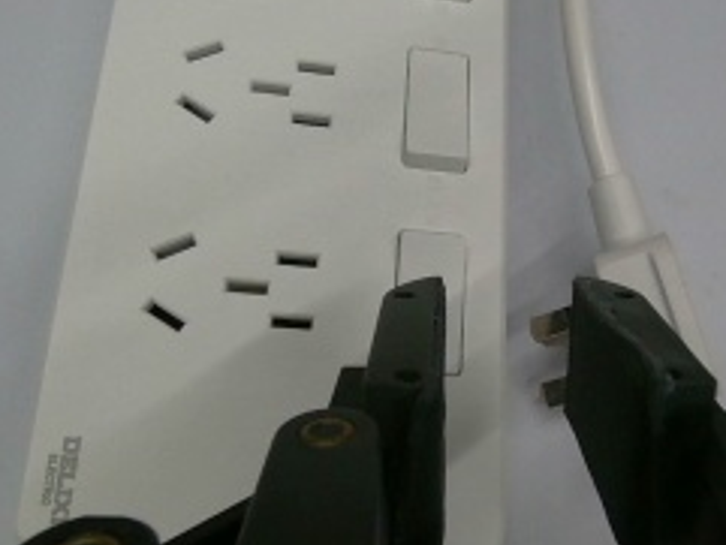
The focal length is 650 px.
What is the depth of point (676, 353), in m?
0.08
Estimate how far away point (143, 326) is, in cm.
12.0
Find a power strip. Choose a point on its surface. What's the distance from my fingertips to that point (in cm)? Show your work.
Where the fingertips would meet: at (523, 365), depth: about 11.2 cm
Power strip: at (281, 269), depth: about 12.6 cm
Ahead = object depth - fingertip depth = 12.6 - 11.2 = 1.4 cm
Right of the fingertips: about -4.5 cm
Down from the fingertips: about -1.8 cm
Distance = sqrt(ahead^2 + right^2 + down^2) = sqrt(1.4^2 + (-4.5)^2 + (-1.8)^2) = 5.0 cm
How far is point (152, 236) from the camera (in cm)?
12.4
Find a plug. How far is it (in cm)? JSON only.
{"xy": [634, 263], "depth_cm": 12.9}
